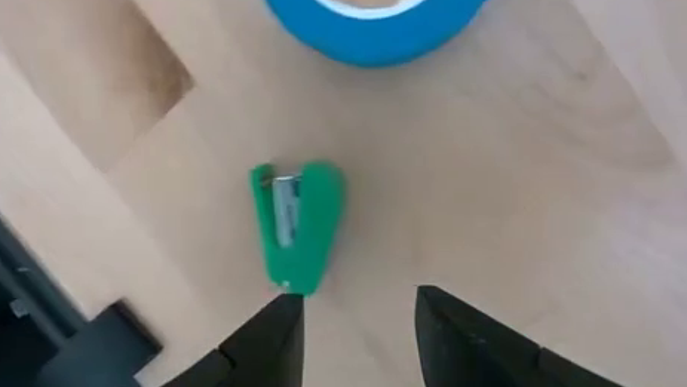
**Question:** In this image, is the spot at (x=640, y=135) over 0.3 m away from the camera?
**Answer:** No

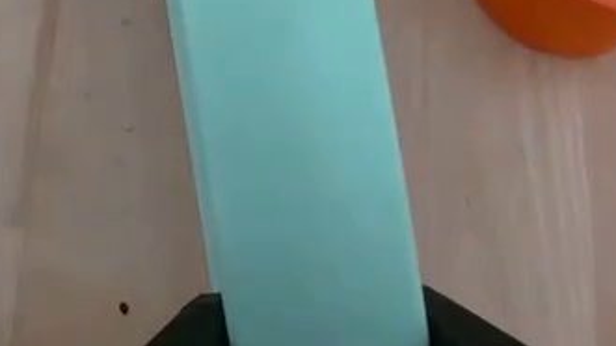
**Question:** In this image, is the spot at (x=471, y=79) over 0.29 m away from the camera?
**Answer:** No

